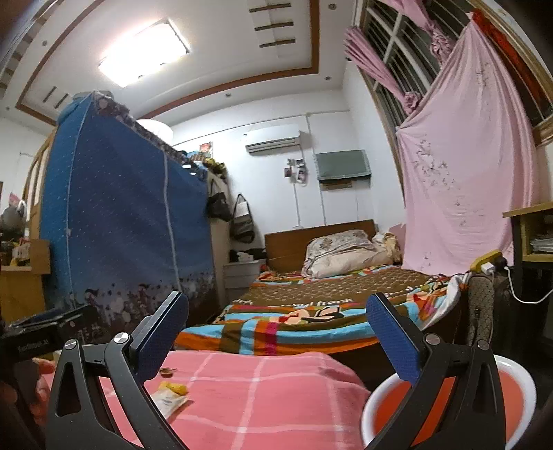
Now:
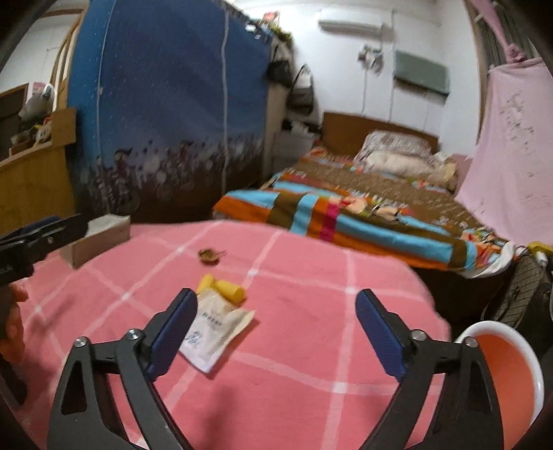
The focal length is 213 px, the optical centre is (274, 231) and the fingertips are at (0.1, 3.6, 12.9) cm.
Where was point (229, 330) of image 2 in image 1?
[175, 405]
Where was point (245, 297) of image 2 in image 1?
[187, 391]
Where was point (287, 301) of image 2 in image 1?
[212, 390]
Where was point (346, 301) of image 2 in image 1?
[251, 386]
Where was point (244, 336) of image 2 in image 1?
[184, 408]
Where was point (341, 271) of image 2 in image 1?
[252, 369]
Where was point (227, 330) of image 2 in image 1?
[174, 405]
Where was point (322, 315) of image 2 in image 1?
[233, 395]
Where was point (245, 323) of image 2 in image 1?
[184, 401]
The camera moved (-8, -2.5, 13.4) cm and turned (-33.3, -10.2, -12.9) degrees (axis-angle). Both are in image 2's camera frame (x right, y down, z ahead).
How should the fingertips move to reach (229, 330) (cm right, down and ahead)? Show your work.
In image 1: (175, 405)
Lens distortion: too large to triangulate
Estimated depth ≈ 15.1 cm
Right of the camera ≈ -3.5 cm
Down from the camera ≈ 7.8 cm
From the fingertips = (right, down, depth) − fingertips = (-3.5, 7.8, 15.1) − (0.1, 3.6, 12.9) = (-3.6, 4.2, 2.2) cm
Between the fingers? no
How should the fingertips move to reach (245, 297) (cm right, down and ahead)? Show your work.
In image 1: (187, 391)
Lens distortion: too large to triangulate
Estimated depth ≈ 19.7 cm
Right of the camera ≈ -2.8 cm
Down from the camera ≈ 6.4 cm
From the fingertips = (right, down, depth) − fingertips = (-2.8, 6.4, 19.7) − (0.1, 3.6, 12.9) = (-2.9, 2.8, 6.8) cm
Between the fingers? no
